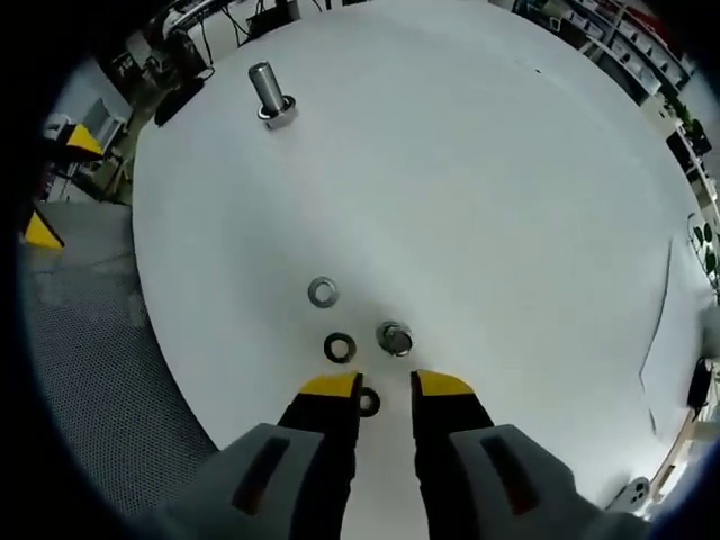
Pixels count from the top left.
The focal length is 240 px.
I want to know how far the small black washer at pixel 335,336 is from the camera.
13.4 cm
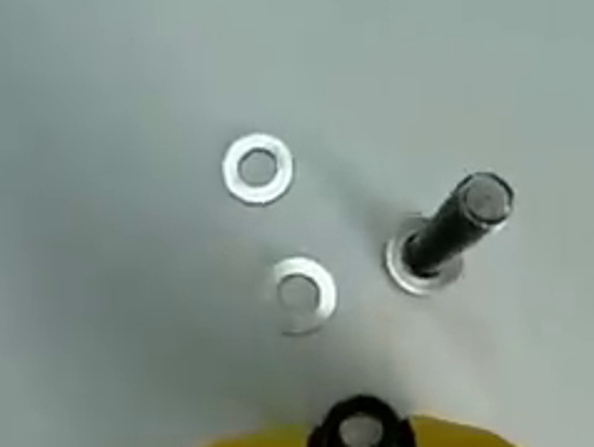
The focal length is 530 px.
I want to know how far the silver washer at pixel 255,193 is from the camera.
13.8 cm
